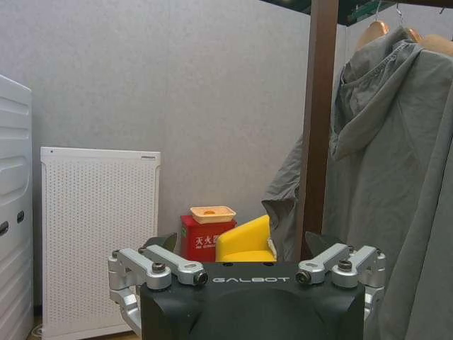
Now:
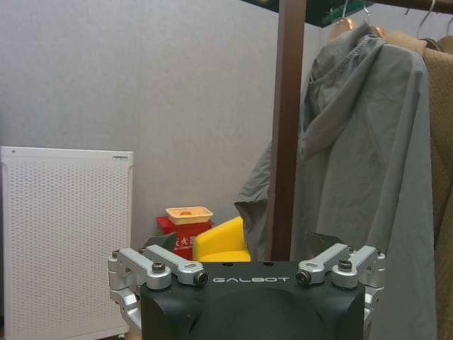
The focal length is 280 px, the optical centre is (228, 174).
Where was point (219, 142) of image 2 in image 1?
[243, 142]
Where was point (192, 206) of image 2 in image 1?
[216, 205]
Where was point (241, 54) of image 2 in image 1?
[265, 55]
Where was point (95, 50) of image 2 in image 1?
[124, 55]
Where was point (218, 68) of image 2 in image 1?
[242, 69]
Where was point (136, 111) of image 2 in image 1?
[162, 113]
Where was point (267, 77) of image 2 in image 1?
[291, 78]
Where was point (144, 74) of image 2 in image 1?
[171, 77]
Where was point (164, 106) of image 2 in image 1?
[189, 108]
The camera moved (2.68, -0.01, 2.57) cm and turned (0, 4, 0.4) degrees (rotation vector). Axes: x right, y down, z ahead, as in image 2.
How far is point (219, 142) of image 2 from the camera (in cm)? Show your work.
Same point in image 1: (243, 142)
Lens distortion: small
Corrected for the turn = (243, 142) rotated by (0, -4, -0.4) degrees = (223, 142)
Disparity in x = 223 - 219 = 4 px, too small to triangulate
Depth ≈ 210.0 cm
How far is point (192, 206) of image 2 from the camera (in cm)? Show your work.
Same point in image 1: (216, 205)
Lens distortion: small
Corrected for the turn = (216, 205) rotated by (0, -4, -0.4) degrees = (197, 205)
Disparity in x = 197 - 192 = 5 px, too small to triangulate
Depth ≈ 206.4 cm
